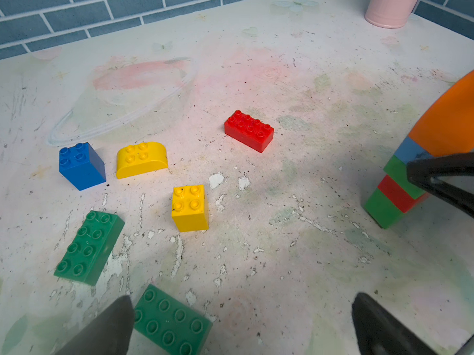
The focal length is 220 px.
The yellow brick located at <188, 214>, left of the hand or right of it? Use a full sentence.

Aligning the TCP with the yellow brick located at <188, 214> requires a shift to the left.

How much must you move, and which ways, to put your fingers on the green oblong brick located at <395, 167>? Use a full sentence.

For the tool tip to get to the green oblong brick located at <395, 167>, move it 5.1 inches to the right, 0.2 inches up and 4.2 inches forward.

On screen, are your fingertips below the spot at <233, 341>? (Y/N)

N.

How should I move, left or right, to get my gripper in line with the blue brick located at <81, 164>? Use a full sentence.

To reach the blue brick located at <81, 164>, the hand has to go left.

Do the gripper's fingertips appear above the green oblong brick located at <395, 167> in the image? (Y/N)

N.

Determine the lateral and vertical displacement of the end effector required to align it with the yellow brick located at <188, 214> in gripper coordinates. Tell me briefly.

You'd move 2.0 inches to the left and 1.7 inches down.

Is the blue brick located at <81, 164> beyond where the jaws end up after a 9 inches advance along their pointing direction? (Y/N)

N

